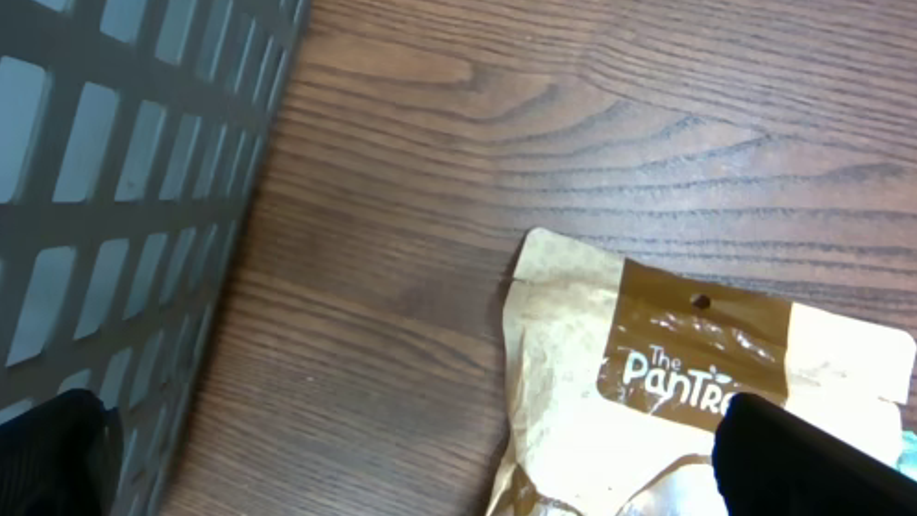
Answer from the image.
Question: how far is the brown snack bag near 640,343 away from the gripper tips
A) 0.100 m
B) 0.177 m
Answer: B

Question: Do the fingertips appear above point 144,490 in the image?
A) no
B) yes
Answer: B

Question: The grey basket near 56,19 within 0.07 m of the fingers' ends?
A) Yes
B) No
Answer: B

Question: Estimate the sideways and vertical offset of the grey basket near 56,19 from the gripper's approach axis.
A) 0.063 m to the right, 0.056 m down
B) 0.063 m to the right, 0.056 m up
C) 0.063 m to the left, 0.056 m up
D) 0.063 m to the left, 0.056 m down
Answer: C

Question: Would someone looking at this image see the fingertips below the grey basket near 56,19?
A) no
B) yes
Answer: B

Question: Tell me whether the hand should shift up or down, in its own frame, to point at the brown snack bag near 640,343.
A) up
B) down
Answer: B

